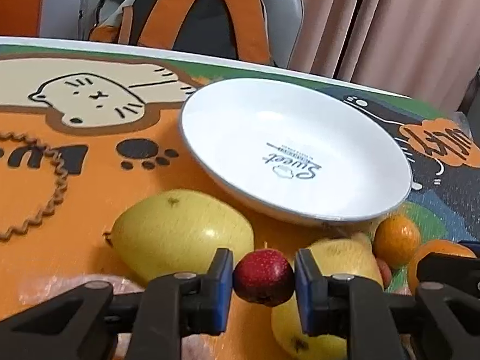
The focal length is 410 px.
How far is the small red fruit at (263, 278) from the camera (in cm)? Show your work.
Physical size: about 1.9 cm
Endpoints: (258, 304), (271, 249)
Apparent size = sqrt((271 - 258)^2 + (304 - 249)^2) = 57 px
Distance = focal length * physical size / apparent size = 410 * 1.9 / 57 = 13.7 cm
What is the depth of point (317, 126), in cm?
41.3
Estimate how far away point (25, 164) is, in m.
0.282
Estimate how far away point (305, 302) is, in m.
0.106
